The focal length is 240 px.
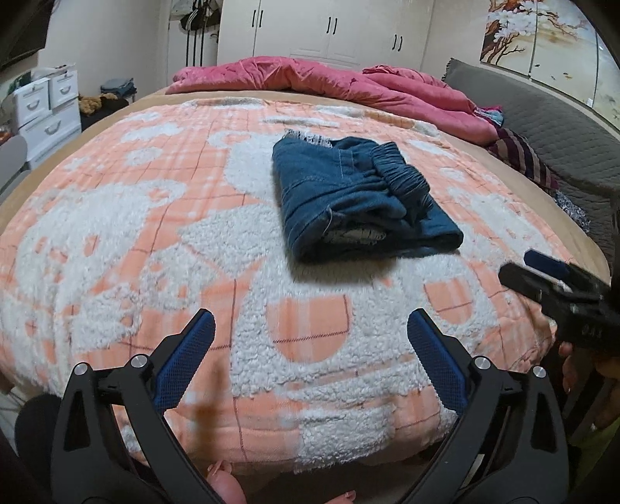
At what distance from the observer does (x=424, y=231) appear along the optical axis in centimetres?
21.1

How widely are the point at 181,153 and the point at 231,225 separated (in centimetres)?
19.7

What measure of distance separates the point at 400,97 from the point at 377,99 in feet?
0.37

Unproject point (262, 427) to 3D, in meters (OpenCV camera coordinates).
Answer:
(-0.027, 0.105, 0.107)

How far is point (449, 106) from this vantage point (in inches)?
35.71

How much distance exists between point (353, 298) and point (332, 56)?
2859 millimetres

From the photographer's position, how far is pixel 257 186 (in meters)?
0.26

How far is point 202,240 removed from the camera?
184mm

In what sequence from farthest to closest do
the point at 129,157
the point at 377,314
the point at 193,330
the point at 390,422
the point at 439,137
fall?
1. the point at 439,137
2. the point at 129,157
3. the point at 377,314
4. the point at 390,422
5. the point at 193,330

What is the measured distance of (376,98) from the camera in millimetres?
871

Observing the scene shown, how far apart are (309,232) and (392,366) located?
0.11 metres

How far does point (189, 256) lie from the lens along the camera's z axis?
0.559ft

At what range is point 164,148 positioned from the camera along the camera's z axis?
1.010 ft

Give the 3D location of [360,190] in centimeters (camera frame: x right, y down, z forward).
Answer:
(3.9, -4.3, 17.7)

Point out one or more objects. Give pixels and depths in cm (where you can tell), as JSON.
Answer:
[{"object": "grey quilted headboard", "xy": [543, 128]}, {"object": "crumpled pink comforter", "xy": [329, 85], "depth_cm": 86.0}]

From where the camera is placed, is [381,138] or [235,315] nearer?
[235,315]

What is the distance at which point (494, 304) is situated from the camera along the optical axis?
0.18 metres

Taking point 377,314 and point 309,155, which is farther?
point 309,155
